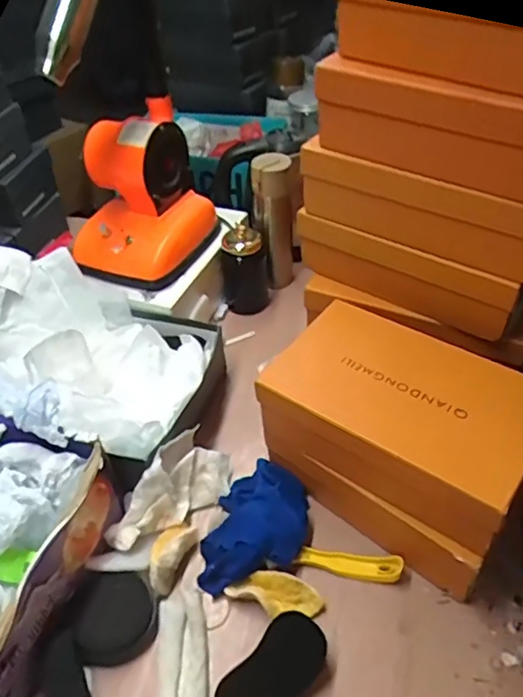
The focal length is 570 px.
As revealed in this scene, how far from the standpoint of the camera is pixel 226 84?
117.6 cm

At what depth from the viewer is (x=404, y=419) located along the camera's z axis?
601mm

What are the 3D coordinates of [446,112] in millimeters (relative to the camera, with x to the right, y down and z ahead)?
(173, -222, 532)

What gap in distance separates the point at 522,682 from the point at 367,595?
16.8cm

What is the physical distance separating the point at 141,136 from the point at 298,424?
474 millimetres

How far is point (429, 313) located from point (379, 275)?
75 millimetres

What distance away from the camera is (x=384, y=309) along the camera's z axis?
72.1cm

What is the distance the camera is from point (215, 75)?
1177 millimetres

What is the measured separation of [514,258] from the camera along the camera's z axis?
57.7 cm

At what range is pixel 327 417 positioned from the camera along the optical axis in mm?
608

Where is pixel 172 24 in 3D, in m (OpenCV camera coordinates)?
(-0.180, -0.654, 1.147)

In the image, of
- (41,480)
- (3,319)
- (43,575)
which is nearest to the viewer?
(43,575)

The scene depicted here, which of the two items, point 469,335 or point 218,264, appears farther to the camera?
point 218,264

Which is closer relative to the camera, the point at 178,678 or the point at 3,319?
the point at 178,678

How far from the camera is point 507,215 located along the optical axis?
1.780 ft

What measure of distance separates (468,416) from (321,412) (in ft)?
0.494

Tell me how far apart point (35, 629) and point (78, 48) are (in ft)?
2.075

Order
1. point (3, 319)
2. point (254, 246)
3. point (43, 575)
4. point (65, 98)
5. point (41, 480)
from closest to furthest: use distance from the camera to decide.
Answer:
1. point (43, 575)
2. point (41, 480)
3. point (3, 319)
4. point (254, 246)
5. point (65, 98)

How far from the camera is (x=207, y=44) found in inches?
44.84

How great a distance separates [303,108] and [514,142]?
75.3 cm

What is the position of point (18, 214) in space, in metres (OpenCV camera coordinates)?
(-0.452, -0.249, 1.059)

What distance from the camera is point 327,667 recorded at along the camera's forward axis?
581 millimetres
